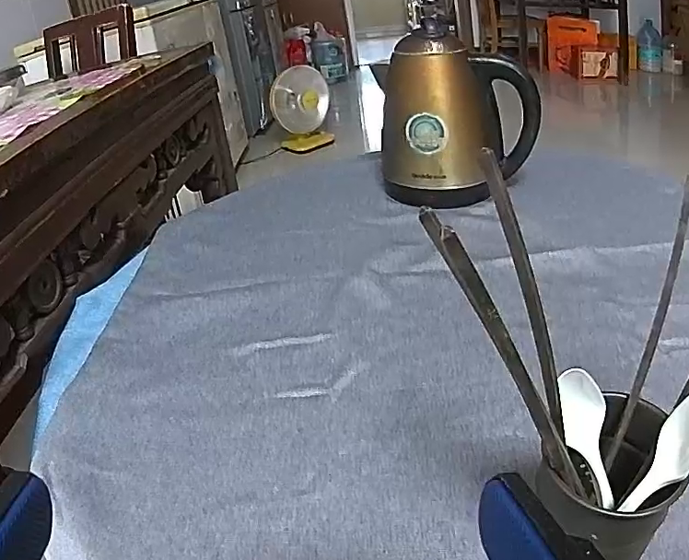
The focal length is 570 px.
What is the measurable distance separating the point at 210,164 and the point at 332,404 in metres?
0.78

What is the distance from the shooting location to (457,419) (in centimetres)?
41.2

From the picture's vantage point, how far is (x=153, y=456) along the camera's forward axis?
0.40 m

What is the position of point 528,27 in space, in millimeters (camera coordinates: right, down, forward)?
(1515, -2010, 4040)

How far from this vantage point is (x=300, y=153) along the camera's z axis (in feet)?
9.36

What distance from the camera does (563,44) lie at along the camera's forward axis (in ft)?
12.87

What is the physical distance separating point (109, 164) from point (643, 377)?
644 mm

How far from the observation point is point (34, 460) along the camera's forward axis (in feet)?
1.27

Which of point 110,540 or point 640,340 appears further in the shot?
point 640,340

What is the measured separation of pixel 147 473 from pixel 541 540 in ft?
1.19

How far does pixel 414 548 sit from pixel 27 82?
1.96 m

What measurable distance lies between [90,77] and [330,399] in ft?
2.58

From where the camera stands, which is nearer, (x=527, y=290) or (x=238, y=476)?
(x=527, y=290)

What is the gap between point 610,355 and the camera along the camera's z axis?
17.79 inches

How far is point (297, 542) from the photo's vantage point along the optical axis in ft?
1.08

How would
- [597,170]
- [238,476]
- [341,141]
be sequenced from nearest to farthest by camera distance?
[238,476] → [597,170] → [341,141]

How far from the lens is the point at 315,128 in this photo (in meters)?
2.90

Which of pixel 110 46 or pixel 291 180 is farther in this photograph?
pixel 110 46

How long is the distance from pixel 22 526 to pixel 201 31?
2.48 metres

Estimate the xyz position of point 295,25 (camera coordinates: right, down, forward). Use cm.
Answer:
(-35.5, -216.0, 444.3)

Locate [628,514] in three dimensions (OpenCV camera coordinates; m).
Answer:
(0.132, 0.101, 0.217)

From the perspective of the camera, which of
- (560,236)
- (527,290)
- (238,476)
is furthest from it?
(560,236)

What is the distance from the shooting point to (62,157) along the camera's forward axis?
1.874ft
